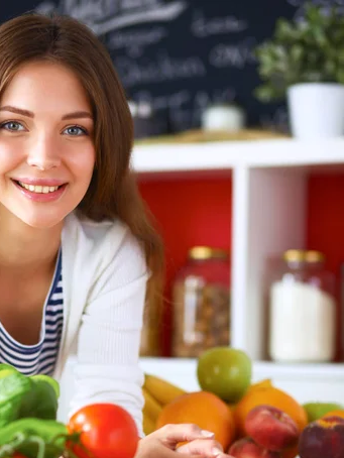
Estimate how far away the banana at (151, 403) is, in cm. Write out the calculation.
Edge pixels: (142, 388), (155, 422)
Real span ~ 4.2 cm
Span in the image = sqrt((155 - 142)**2 + (422 - 388)**2) = 36 px
Focal length ~ 1360 px
Distance from the camera = focal length * real span / span in the image = 1360 * 4.2 / 36 = 158.7 cm
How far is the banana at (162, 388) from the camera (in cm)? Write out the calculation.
Edge pixels: (145, 374), (184, 394)
Real span ~ 5.1 cm
Span in the image = sqrt((184 - 145)**2 + (394 - 374)**2) = 44 px
Distance from the camera = focal length * real span / span in the image = 1360 * 5.1 / 44 = 157.6 cm
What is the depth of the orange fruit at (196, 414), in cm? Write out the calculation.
Edge pixels: (161, 411), (234, 435)
Real span ~ 7.8 cm
Span in the image = sqrt((234 - 161)**2 + (435 - 411)**2) = 77 px
Distance from the camera = focal length * real span / span in the image = 1360 * 7.8 / 77 = 137.8 cm
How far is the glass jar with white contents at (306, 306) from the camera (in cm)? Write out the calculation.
Edge pixels: (303, 250), (302, 362)
Real span ~ 19.1 cm
Span in the image = sqrt((303 - 302)**2 + (362 - 250)**2) = 112 px
Distance from the camera = focal length * real span / span in the image = 1360 * 19.1 / 112 = 231.9 cm
